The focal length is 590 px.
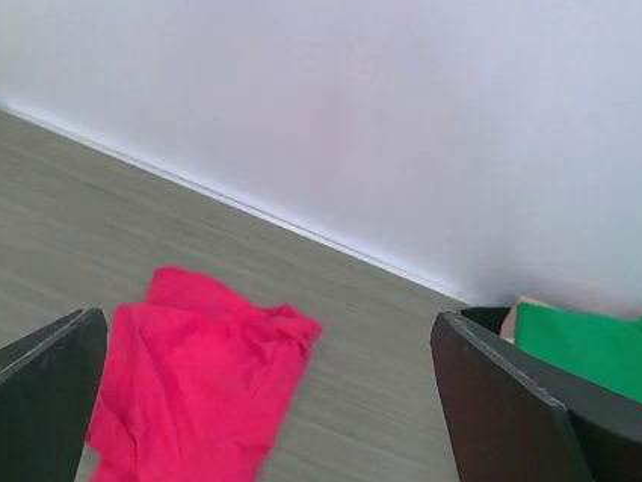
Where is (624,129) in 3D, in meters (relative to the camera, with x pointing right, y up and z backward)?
(0.227, 0.084, -0.462)

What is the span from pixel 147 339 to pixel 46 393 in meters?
0.469

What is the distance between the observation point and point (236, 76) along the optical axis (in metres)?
0.540

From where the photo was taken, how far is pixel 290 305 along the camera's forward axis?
61.4 cm

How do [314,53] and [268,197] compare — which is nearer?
[314,53]

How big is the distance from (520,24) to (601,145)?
0.125m

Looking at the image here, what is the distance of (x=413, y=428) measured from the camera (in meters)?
0.592

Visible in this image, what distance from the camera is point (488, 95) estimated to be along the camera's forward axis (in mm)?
475

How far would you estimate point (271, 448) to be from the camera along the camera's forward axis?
1.792 feet

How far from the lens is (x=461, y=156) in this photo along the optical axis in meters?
0.533

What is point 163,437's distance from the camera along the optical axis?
1.675ft

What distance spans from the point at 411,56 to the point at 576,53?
0.116 m

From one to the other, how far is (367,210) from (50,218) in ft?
1.116

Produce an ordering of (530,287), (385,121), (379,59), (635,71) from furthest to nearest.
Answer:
(530,287), (385,121), (379,59), (635,71)

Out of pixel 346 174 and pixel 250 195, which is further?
pixel 250 195

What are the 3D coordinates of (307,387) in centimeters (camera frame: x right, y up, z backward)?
(-1.4, -14.6, -58.8)

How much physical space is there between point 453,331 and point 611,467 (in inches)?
2.51

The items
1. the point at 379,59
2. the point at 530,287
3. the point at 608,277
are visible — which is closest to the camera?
the point at 379,59

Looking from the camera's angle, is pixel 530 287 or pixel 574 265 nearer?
pixel 574 265

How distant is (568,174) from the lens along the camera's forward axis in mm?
512

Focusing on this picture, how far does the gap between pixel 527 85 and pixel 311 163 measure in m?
0.222

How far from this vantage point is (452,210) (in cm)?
59.0

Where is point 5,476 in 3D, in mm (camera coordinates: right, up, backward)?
(-52, -39, -92)
